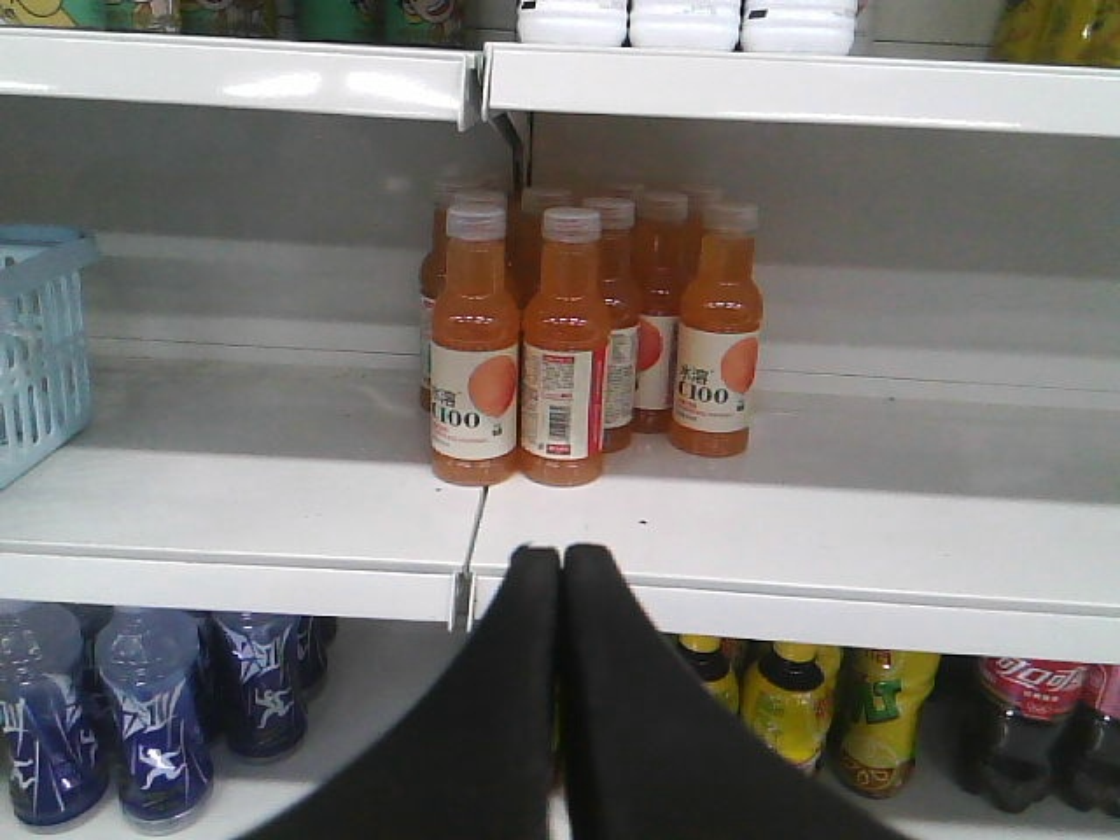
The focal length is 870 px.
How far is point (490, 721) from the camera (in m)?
0.075
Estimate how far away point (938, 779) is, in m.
0.776
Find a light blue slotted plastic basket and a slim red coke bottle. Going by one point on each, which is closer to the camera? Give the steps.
Light blue slotted plastic basket: pixel (44, 363), depth ≈ 61.6 cm
Slim red coke bottle: pixel (1021, 709), depth ≈ 70.9 cm
Comparison: 61.6 < 70.9
Closer: light blue slotted plastic basket
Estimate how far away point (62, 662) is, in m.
0.655
